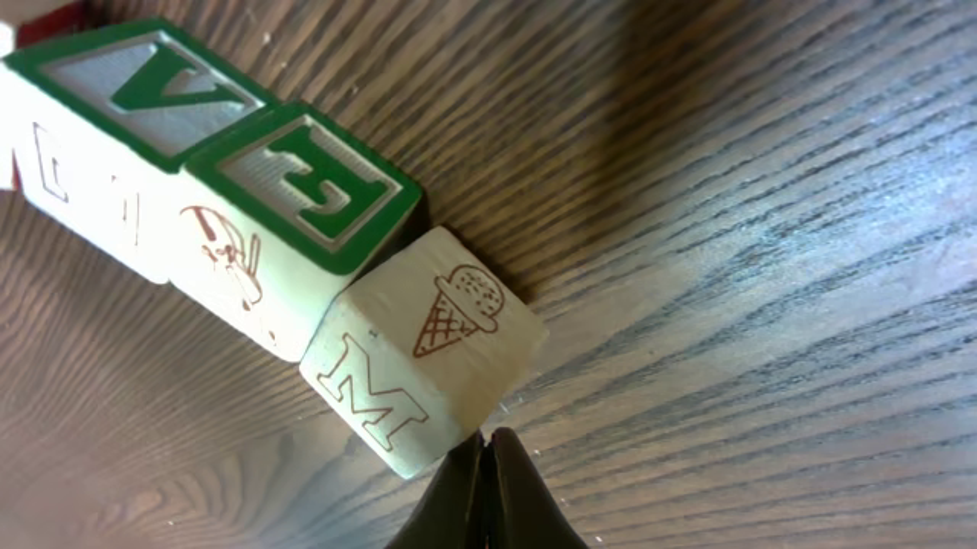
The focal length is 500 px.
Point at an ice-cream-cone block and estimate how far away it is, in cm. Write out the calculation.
Pixel: (429, 337)
Endpoints: (348, 422), (494, 276)
Span in pixels = sqrt((494 - 348)^2 + (422 - 276)^2) = 206 px
Physical span ≈ 3.8 cm
Depth = focal length * physical span / span in pixels = 500 * 3.8 / 206 = 9.2 cm
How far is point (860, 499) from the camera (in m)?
0.109
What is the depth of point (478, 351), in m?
0.088
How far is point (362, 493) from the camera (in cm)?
19.7
